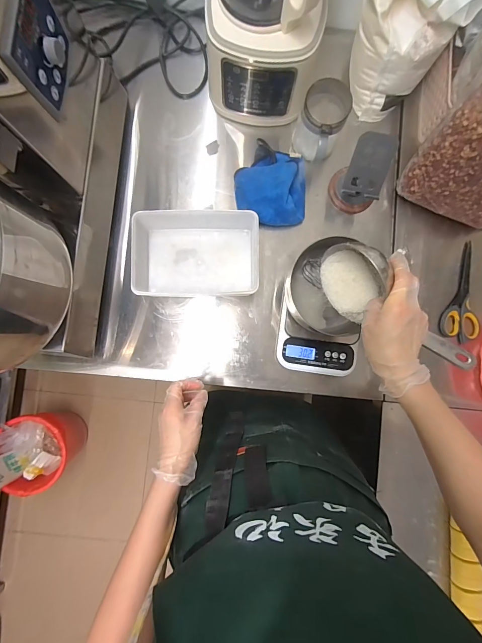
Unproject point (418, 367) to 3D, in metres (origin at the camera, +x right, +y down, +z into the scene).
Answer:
(0.211, 0.055, 0.367)

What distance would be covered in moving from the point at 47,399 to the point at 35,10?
137.4 cm

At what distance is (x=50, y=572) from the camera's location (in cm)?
143.5

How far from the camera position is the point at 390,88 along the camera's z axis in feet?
1.86

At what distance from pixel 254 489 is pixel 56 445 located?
1.07m

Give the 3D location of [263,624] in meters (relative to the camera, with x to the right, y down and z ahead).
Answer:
(0.015, 0.203, 0.206)

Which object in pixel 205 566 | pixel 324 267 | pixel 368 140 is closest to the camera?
pixel 205 566

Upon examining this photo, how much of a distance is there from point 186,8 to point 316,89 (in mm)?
336

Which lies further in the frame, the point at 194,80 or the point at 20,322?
the point at 194,80

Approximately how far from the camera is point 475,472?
32.3 cm

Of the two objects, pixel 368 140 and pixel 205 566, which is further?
pixel 368 140

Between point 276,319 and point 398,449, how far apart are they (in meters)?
0.34

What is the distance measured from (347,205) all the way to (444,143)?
17.2 cm

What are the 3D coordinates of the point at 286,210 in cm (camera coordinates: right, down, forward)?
(8.4, -20.5, 56.9)

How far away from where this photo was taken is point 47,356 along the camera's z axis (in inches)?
24.81

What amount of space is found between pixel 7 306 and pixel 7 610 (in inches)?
63.38

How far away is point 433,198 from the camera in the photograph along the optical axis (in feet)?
1.87

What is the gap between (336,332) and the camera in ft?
1.76

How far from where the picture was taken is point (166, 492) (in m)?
0.39

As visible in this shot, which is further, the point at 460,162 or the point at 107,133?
the point at 107,133

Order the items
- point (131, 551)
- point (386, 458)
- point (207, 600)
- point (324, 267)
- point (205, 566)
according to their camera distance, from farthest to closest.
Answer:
1. point (386, 458)
2. point (324, 267)
3. point (131, 551)
4. point (205, 566)
5. point (207, 600)

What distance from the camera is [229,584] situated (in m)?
0.24

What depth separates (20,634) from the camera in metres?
1.34
